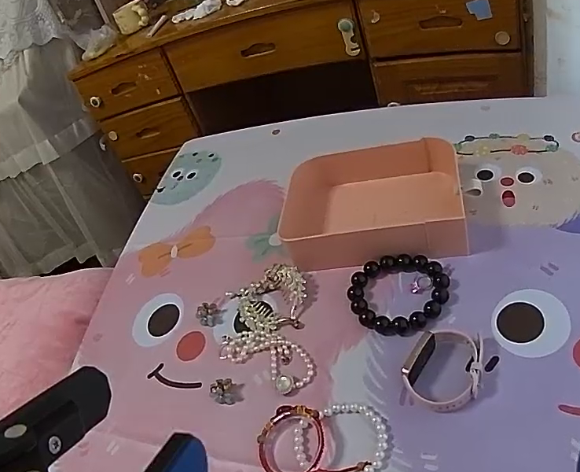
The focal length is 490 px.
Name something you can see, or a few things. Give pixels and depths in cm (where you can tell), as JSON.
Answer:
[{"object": "empty peach box", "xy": [379, 213]}, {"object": "pink-strapped watch", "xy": [450, 370], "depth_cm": 35.0}, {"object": "pearl bracelet", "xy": [328, 445]}, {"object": "pearl necklace", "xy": [269, 327]}, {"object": "black bead bracelet", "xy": [401, 292]}]

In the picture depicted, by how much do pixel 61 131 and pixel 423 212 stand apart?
1.259 m

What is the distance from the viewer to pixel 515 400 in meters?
0.312

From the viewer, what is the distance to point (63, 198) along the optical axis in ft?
4.796

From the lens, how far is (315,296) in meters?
0.451

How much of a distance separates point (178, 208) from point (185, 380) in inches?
10.77

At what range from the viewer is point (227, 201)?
0.609 meters

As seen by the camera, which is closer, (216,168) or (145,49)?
(216,168)

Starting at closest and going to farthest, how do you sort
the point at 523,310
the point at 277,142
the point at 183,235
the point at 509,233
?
the point at 523,310 < the point at 509,233 < the point at 183,235 < the point at 277,142

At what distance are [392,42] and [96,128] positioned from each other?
96.6 centimetres

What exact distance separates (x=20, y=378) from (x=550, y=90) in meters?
0.985

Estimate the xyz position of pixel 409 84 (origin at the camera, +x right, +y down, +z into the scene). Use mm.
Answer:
(258, -350, 1035)

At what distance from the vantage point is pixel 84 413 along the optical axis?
0.434 feet

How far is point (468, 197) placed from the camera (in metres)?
0.474

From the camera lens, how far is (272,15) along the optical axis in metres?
0.997

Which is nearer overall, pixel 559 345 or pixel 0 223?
pixel 559 345

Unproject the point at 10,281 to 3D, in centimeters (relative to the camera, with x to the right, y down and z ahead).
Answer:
(-65.1, 7.7, 97.0)

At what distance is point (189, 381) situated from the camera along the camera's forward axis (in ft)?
1.427
